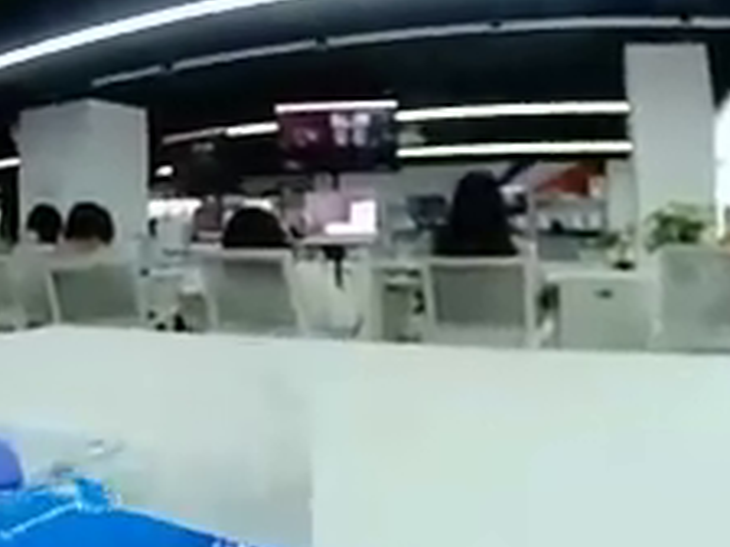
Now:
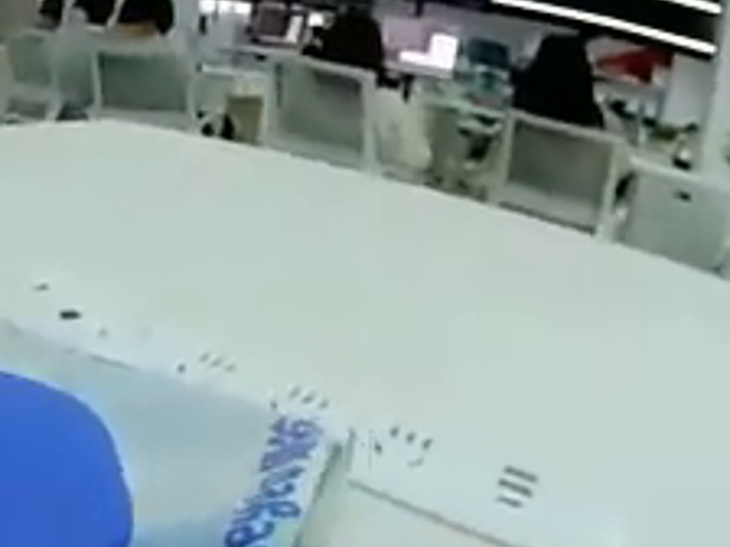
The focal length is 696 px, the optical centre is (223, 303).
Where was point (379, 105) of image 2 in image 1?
[302, 280]
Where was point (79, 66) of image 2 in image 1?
[36, 286]
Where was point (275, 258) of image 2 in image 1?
[138, 394]
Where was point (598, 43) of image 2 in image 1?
[530, 172]
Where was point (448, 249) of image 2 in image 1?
[276, 373]
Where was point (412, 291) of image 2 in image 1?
[226, 398]
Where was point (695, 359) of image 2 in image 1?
[442, 402]
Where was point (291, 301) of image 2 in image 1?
[136, 411]
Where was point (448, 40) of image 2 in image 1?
[366, 206]
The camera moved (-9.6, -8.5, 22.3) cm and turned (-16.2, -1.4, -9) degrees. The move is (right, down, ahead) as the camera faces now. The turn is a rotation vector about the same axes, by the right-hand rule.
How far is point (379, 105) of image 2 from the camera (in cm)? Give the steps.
Match in image 1: (302, 280)
Lens distortion: too large to triangulate
Depth ≈ 233.1 cm
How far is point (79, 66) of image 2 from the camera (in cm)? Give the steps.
Match in image 1: (36, 286)
Lens distortion: too large to triangulate
Depth ≈ 315.7 cm
